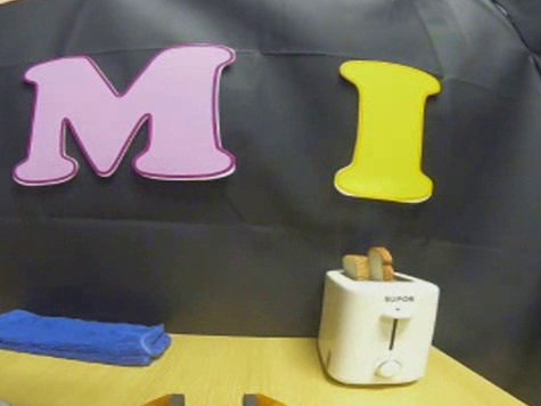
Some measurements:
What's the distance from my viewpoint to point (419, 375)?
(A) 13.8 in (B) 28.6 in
A
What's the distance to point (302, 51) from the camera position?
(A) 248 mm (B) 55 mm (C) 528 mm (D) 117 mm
C
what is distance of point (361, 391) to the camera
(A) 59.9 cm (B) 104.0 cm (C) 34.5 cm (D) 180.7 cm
C
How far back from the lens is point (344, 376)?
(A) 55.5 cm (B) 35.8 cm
B
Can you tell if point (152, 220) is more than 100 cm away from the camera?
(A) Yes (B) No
B
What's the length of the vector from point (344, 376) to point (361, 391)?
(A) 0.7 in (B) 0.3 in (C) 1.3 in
C
